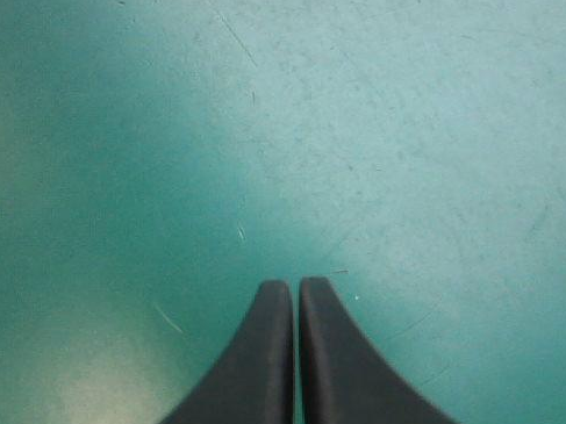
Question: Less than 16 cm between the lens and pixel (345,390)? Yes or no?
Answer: yes

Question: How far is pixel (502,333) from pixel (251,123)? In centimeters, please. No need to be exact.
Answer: 16 cm

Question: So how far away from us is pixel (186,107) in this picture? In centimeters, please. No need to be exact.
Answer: 30 cm

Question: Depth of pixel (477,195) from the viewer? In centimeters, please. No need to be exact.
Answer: 28 cm

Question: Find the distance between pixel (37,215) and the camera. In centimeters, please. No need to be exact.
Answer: 30 cm

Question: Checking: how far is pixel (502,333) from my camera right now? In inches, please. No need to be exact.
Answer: 11 in

